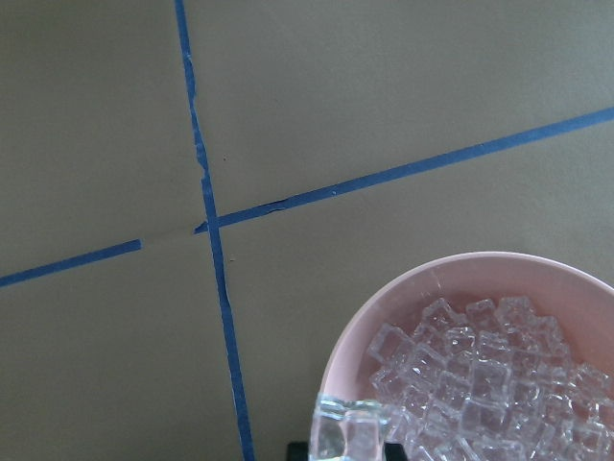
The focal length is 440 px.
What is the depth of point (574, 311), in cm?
27.6
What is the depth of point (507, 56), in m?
0.385
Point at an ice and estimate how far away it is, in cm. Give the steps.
Pixel: (481, 312)
Opposite edges: (478, 302), (485, 329)
Size in pixels = sqrt((485 - 478)**2 + (329 - 302)**2) = 28 px
True size ~ 1.9 cm
Depth = focal length * true size / size in pixels = 440 * 1.9 / 28 = 29.9 cm
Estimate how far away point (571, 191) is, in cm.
35.1
